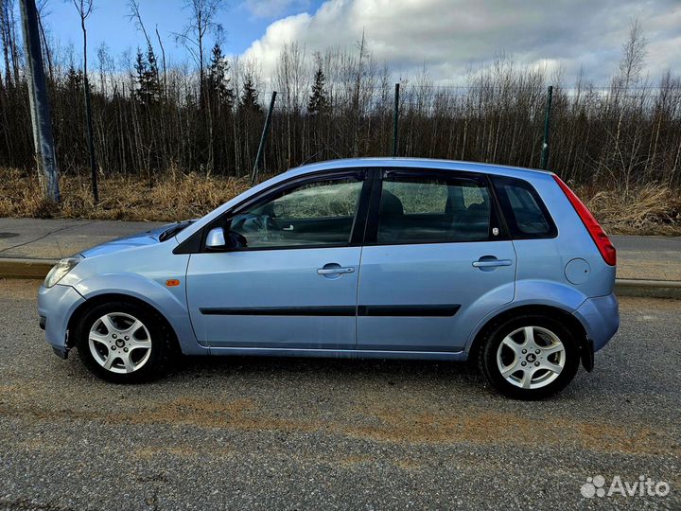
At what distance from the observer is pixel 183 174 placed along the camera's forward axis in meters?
12.5

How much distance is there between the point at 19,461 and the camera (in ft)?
8.13

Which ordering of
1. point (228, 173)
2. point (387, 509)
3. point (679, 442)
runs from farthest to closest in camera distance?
point (228, 173)
point (679, 442)
point (387, 509)

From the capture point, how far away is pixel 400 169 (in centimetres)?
330

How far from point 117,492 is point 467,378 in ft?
7.99

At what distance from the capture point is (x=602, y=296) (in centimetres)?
309

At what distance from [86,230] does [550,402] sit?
27.2 feet

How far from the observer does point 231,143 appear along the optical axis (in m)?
16.0

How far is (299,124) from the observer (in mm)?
15281

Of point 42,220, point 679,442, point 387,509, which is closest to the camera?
point 387,509

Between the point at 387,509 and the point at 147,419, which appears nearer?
the point at 387,509

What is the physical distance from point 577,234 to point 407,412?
163cm

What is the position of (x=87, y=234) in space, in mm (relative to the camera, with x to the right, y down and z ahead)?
(-4478, -377, 8258)

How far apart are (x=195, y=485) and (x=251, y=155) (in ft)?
47.8

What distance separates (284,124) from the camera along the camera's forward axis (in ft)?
51.2

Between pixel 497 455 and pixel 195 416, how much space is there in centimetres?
184

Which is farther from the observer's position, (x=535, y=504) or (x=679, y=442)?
(x=679, y=442)

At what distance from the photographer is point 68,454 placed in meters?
2.55

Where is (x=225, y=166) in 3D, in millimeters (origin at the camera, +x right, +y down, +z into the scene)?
(-3641, -2832, 14781)

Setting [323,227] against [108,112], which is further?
[108,112]

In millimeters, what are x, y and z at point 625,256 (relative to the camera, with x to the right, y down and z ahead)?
(4379, 22, 7164)

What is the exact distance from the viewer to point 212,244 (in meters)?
3.12

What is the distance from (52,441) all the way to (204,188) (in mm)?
9008
